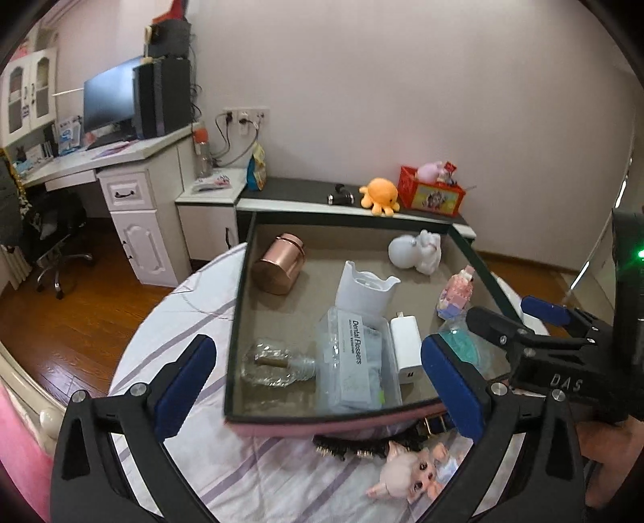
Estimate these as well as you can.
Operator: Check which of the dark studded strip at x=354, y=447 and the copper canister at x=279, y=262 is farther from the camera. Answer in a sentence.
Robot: Depth comparison of the dark studded strip at x=354, y=447 and the copper canister at x=279, y=262: the farther is the copper canister.
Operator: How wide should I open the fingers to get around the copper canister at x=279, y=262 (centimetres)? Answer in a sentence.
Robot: Side to side, the width of the copper canister at x=279, y=262 is about 4.2 cm.
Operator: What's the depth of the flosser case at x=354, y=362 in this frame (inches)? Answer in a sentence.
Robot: The estimated depth of the flosser case at x=354, y=362 from the camera is 6.8 in.
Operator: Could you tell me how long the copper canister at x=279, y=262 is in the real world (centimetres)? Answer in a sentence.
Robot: From one end to the other, the copper canister at x=279, y=262 is roughly 6.8 cm.
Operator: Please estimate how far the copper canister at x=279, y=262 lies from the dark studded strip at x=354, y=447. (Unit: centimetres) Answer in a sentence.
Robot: The vector from the copper canister at x=279, y=262 to the dark studded strip at x=354, y=447 has a length of 17.9 cm.
